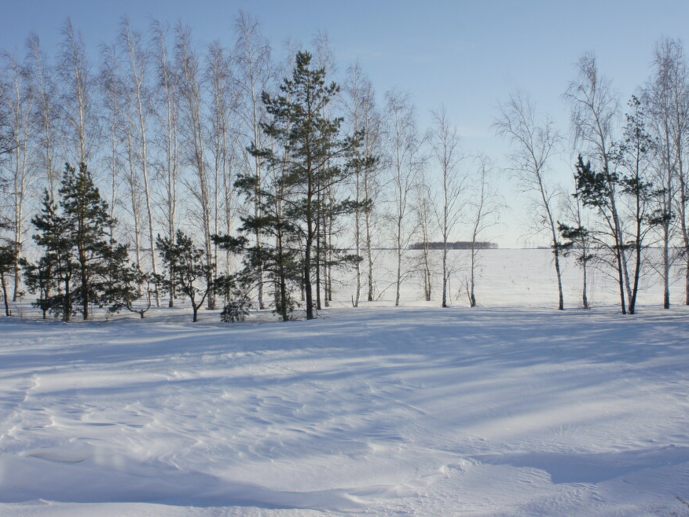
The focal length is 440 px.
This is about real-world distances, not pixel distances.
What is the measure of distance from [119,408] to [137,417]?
1.72 feet

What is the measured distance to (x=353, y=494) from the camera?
397cm

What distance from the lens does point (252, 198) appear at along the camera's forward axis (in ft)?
57.6

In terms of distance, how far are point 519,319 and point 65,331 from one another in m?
14.5

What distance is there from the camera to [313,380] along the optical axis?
776 cm

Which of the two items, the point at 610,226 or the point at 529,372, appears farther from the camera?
the point at 610,226

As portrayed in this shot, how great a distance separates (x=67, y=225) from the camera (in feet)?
57.9

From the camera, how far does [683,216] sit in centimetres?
2124

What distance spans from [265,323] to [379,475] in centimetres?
1186

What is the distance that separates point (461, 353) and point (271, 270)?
8.83 m

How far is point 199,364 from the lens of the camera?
344 inches

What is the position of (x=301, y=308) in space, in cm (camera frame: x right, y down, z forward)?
(-221, 253, 2237)

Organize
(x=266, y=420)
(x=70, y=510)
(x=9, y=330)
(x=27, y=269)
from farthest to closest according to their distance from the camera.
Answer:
(x=27, y=269)
(x=9, y=330)
(x=266, y=420)
(x=70, y=510)

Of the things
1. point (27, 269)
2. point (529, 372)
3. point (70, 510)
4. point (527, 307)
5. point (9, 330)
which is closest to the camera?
point (70, 510)

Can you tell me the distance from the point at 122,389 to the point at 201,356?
8.46 feet

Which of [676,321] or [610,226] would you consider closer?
[676,321]

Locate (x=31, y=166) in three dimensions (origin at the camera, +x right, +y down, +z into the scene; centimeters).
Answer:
(-1628, -479, 2266)

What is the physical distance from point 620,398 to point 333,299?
21445 millimetres

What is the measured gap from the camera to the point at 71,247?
17.6 metres

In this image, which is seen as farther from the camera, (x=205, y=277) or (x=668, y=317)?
(x=205, y=277)

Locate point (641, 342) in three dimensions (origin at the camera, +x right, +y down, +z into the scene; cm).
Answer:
(694, 198, 1046)

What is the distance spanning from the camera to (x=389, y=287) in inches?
1403

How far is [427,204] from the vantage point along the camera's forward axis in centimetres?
2798
